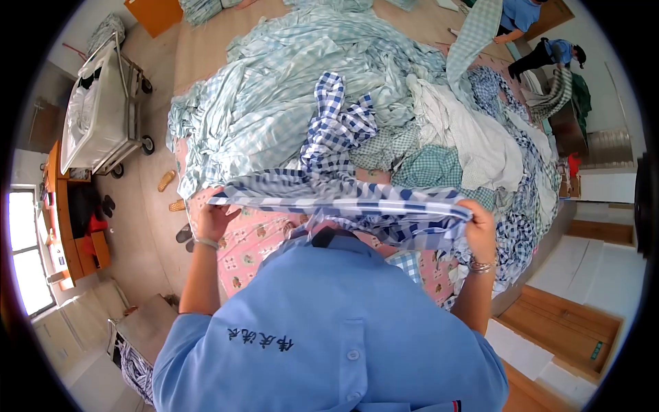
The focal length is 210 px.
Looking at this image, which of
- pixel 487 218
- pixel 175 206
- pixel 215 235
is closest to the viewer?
pixel 487 218

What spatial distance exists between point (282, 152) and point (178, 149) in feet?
2.714

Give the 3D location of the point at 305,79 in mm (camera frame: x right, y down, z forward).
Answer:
(-149, -700, 1008)

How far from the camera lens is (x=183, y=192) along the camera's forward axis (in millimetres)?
1185

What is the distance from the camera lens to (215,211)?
0.467 meters

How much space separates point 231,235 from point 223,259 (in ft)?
0.593

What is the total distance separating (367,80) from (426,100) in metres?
0.455

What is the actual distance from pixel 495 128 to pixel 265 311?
1.732 meters

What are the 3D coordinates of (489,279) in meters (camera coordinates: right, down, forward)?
(0.286, 0.133, 0.287)

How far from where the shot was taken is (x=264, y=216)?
4.240ft

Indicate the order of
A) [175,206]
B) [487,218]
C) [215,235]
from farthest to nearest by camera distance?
[175,206], [215,235], [487,218]

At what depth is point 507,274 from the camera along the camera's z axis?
3.821 feet

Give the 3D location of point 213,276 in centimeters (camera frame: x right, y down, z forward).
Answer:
(-27.6, 16.2, 41.5)

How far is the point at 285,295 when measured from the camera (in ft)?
0.685

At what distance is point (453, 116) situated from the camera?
116.1cm

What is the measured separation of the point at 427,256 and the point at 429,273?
150 millimetres

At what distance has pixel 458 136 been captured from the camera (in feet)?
3.862

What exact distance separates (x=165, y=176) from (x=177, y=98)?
663 millimetres

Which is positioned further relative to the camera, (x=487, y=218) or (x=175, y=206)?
(x=175, y=206)

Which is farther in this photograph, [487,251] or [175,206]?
[175,206]

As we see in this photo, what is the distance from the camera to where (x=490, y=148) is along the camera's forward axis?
3.656ft

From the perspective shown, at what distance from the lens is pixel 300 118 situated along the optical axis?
1.075 m
